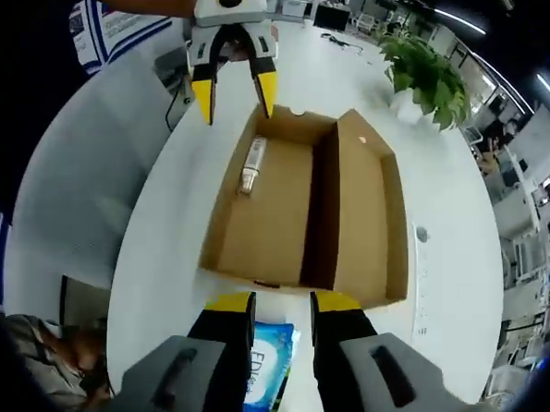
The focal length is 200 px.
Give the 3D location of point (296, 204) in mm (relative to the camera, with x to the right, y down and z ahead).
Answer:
(37, -2, 338)

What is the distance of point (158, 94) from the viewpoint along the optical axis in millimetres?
348

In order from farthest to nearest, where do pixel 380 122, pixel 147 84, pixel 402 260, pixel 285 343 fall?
1. pixel 380 122
2. pixel 147 84
3. pixel 402 260
4. pixel 285 343

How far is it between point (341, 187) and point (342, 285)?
0.439 ft

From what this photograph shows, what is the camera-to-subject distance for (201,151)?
0.375 m

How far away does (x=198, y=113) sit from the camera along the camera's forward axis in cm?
42.6

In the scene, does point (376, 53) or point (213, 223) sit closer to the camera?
point (213, 223)

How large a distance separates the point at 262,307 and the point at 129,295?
0.231m

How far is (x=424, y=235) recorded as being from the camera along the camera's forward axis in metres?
0.342

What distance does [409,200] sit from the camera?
0.377 metres

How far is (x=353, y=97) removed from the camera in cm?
53.6

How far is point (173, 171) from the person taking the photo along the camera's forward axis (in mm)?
347

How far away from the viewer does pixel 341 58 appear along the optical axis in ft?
2.341

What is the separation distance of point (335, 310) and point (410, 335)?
35.0cm

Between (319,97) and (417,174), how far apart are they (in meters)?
0.357

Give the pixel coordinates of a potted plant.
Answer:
[427,71]

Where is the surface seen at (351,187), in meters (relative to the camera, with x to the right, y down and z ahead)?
(0.115, -0.027, 0.275)
